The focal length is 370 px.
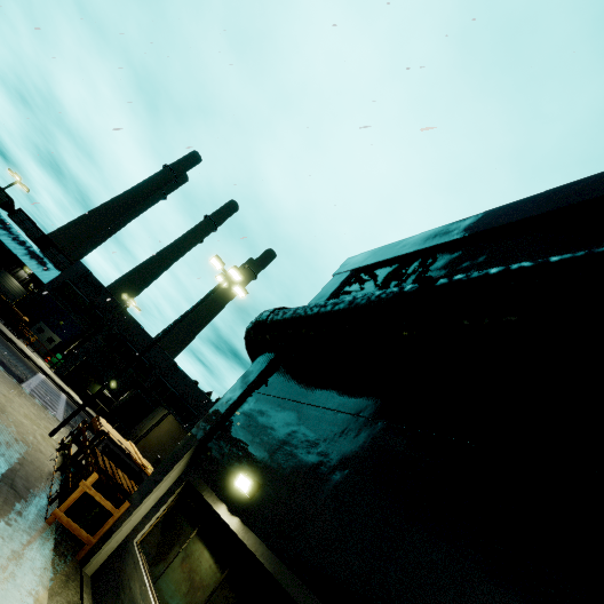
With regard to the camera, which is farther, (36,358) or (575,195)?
(36,358)

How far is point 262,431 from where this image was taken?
758 cm

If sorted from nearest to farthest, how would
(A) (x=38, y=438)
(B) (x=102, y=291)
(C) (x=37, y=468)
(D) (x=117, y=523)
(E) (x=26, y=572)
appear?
(E) (x=26, y=572) → (D) (x=117, y=523) → (C) (x=37, y=468) → (A) (x=38, y=438) → (B) (x=102, y=291)

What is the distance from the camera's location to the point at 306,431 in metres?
6.65

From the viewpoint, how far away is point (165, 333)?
15726mm

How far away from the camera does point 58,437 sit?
14.1m

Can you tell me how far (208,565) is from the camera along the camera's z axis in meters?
5.57

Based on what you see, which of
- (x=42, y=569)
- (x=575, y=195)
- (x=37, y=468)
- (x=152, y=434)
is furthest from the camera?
(x=152, y=434)

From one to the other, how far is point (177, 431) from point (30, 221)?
150 ft

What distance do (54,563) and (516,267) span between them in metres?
9.14

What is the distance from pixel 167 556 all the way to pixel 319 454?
343cm

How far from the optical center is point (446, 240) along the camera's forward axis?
8996mm

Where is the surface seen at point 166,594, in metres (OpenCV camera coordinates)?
(-2.15, 4.61, 5.62)

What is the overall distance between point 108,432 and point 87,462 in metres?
3.13

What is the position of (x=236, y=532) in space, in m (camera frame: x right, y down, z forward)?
(-1.04, 3.58, 5.61)

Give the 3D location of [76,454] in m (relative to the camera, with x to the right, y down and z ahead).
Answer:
(-7.06, 4.77, 10.94)

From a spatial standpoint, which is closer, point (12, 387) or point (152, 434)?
point (12, 387)

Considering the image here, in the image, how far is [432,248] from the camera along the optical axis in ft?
30.8

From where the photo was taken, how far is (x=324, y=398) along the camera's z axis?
7.17 m

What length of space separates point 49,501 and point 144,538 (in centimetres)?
278

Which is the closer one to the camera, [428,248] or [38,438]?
[428,248]

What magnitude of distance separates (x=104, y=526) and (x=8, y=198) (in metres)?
56.6

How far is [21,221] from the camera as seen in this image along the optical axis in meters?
47.9
